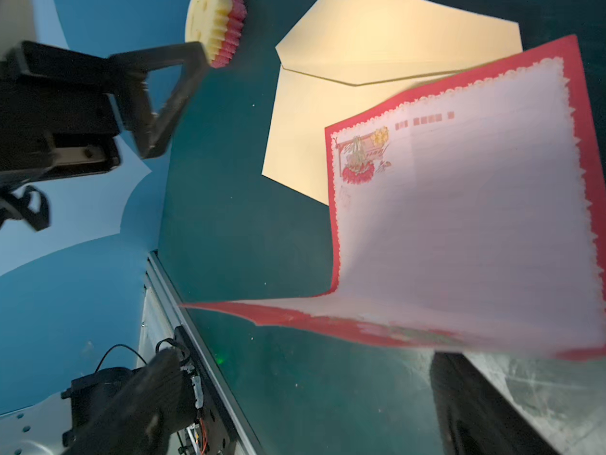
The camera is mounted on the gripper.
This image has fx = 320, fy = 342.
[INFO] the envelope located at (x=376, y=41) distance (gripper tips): 0.210 m
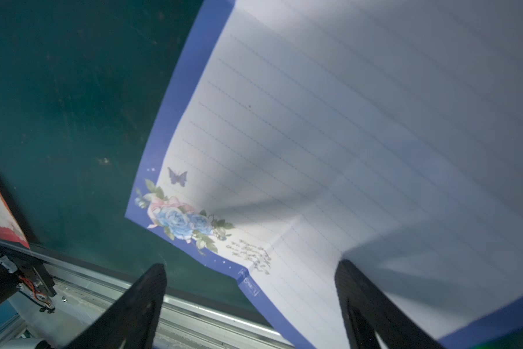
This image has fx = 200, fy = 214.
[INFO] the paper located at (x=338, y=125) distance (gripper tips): 0.077 m
